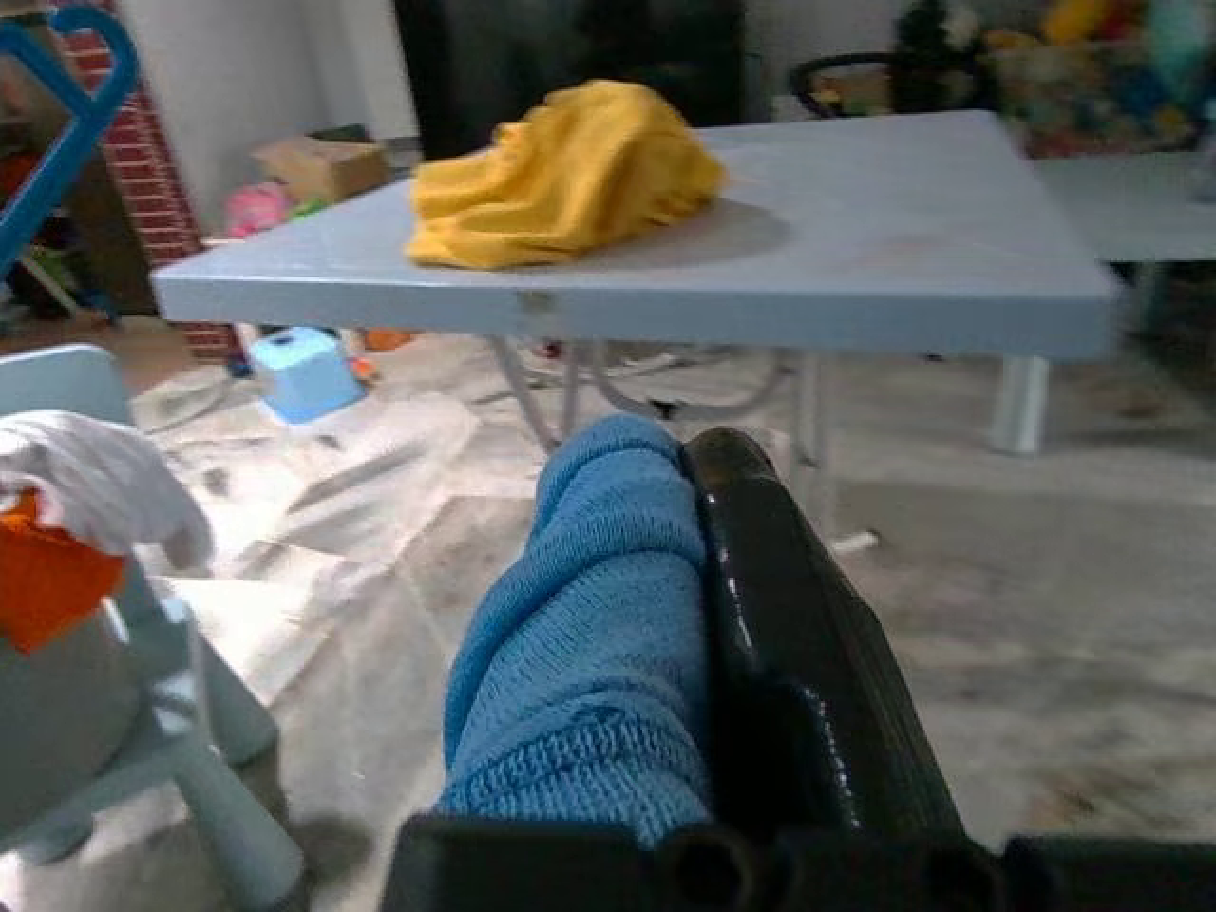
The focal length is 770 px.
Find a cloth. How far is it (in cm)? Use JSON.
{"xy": [601, 166], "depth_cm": 56.5}
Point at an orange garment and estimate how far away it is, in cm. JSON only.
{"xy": [57, 580], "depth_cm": 65.7}
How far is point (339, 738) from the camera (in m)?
1.127
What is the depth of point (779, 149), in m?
0.898
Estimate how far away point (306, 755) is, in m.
1.107
